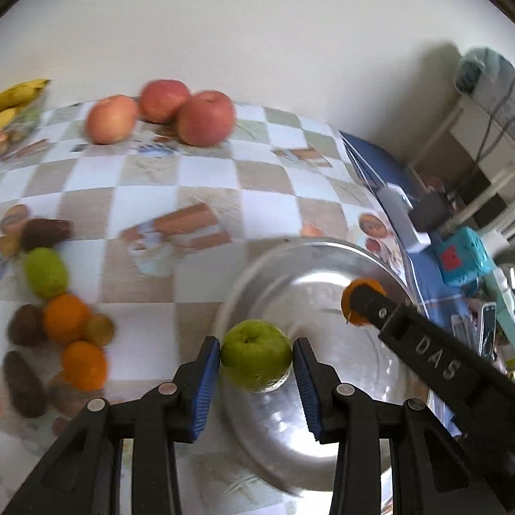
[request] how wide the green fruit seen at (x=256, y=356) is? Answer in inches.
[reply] Just about 1.4 inches.
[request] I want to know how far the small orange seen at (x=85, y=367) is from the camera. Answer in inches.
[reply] Roughly 4.8 inches from the viewpoint.
